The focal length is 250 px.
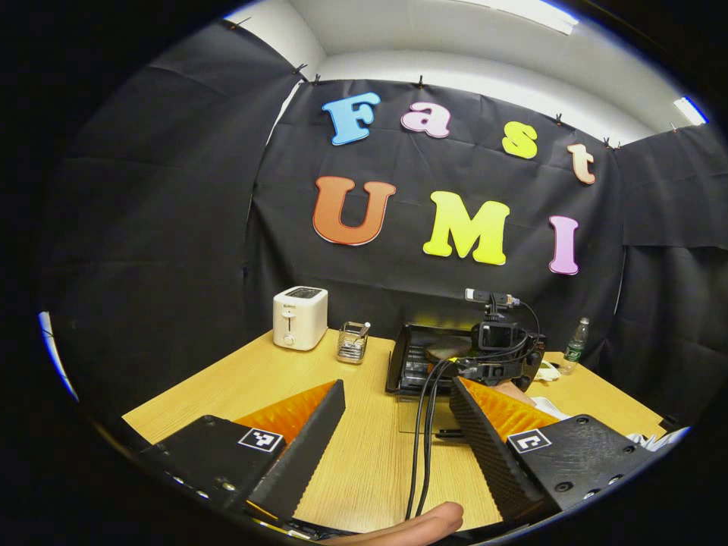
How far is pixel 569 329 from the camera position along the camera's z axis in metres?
0.784

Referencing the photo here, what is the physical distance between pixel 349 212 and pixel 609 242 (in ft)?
4.087

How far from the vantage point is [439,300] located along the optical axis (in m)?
0.878

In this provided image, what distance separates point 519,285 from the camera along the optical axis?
82.4cm

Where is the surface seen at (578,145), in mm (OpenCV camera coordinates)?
(1032, -759, 678)

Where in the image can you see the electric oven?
[425, 360]

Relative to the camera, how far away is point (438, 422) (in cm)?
36.6

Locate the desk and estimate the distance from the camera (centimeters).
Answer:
[375,454], 28.0 centimeters

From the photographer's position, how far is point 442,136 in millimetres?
855

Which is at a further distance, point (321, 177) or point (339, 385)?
point (321, 177)

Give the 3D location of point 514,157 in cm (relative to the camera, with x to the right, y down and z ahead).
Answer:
(63.7, -59.7, 80.3)

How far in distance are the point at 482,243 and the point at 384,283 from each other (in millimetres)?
426

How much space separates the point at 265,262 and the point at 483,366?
891 mm

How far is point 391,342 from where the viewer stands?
78.1cm

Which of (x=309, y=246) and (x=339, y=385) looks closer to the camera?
(x=339, y=385)

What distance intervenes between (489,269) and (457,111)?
2.782 feet

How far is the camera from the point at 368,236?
0.906m

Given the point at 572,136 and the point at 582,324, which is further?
the point at 572,136

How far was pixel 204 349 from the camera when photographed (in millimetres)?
734
